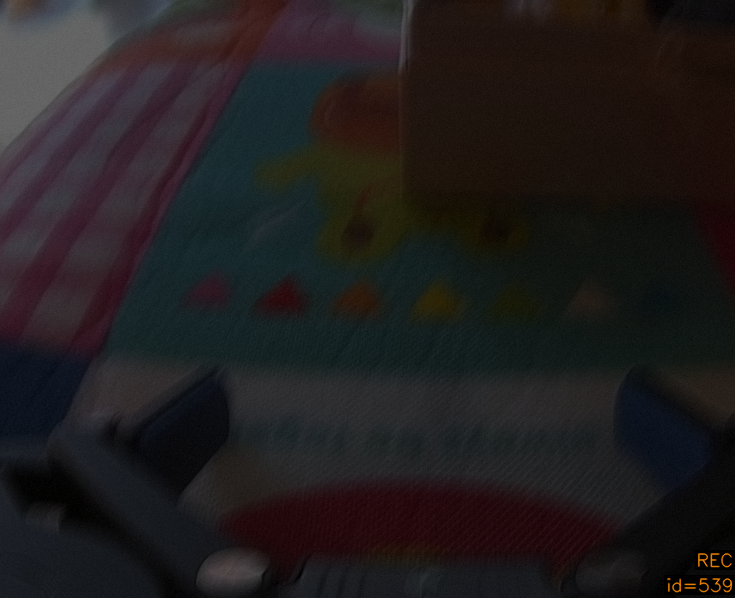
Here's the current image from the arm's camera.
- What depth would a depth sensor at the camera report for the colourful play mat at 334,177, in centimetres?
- about 23.9 centimetres
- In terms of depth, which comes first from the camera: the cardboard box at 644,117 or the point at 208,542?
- the point at 208,542
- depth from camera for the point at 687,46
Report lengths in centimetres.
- about 17.6 centimetres
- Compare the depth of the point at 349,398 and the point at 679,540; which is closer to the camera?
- the point at 679,540
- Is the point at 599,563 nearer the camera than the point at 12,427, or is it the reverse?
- the point at 599,563
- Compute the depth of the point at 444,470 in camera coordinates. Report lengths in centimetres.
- about 14.9 centimetres
